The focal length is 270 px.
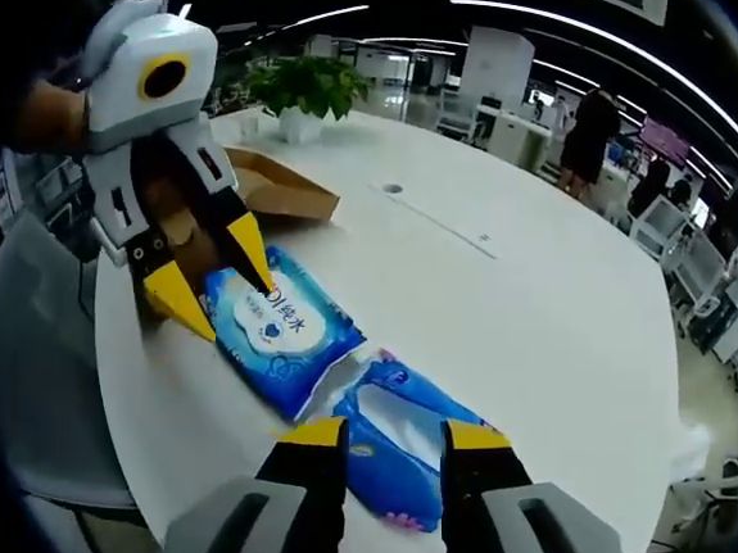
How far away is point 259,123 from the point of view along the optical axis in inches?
41.00

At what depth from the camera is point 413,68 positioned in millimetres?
4673

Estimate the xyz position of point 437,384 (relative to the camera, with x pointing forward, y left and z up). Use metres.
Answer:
(0.244, -0.065, -0.105)

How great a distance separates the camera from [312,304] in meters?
0.27

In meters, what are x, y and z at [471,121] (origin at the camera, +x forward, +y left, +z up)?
(2.686, -1.168, 1.874)

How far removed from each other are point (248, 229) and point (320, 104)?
2.272 feet

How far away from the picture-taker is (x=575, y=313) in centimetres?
32.1

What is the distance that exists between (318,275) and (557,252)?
1.452 ft

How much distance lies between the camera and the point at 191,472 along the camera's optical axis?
0.510 feet

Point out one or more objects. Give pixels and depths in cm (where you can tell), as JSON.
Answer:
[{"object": "grey chair", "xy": [34, 389]}, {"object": "potted plant", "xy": [304, 90], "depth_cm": 61.6}, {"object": "wipes pack", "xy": [275, 329], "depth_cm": 24.3}, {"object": "brown cardboard shoe box", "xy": [277, 189], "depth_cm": 30.5}, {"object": "tissue pack", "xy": [398, 442], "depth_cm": 15.0}]

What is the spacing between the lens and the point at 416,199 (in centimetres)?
51.5

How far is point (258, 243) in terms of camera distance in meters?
0.15

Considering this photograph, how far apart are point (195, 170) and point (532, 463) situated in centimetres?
35.1

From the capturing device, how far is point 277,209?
0.33 meters

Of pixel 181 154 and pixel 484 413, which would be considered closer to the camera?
pixel 181 154

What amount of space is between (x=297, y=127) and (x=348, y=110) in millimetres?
170

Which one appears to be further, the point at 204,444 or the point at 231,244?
the point at 204,444

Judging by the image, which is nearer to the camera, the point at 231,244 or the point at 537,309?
the point at 231,244
